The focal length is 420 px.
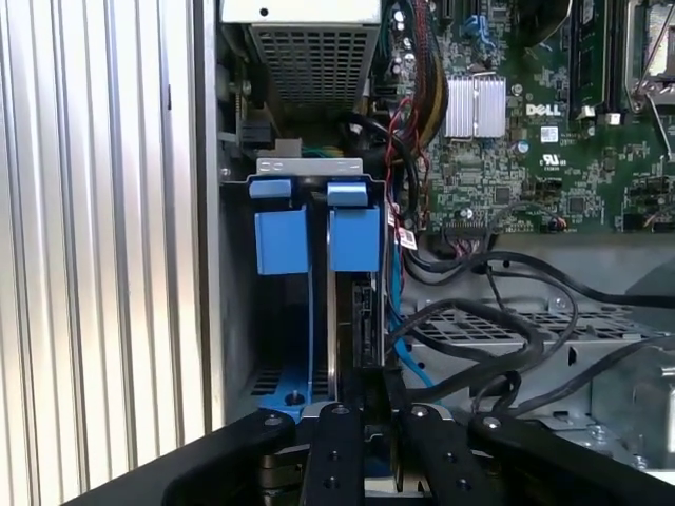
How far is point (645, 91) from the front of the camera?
0.310 meters

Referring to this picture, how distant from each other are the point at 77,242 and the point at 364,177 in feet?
0.839

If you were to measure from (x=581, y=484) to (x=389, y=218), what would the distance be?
19.3cm

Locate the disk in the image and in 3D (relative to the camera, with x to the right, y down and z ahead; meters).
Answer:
(357, 315), at (0.009, 0.025, 0.183)

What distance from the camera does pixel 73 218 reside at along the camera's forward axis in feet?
1.041

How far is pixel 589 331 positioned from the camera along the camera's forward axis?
25.7cm

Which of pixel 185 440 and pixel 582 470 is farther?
pixel 185 440

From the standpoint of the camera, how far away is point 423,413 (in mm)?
107

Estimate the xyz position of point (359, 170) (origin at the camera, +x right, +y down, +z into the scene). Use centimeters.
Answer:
(0.9, -3.7, 17.5)

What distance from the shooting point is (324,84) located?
0.227 metres

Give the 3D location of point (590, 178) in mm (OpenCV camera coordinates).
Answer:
(195, -61, 318)

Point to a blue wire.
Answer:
[406,359]

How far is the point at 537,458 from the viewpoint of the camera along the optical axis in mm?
87

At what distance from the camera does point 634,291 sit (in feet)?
0.935

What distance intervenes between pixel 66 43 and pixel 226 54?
22.2 centimetres

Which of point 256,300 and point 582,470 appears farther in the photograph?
point 256,300

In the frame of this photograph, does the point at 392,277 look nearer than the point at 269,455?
No

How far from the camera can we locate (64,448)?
0.324m

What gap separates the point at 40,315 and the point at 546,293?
0.398m
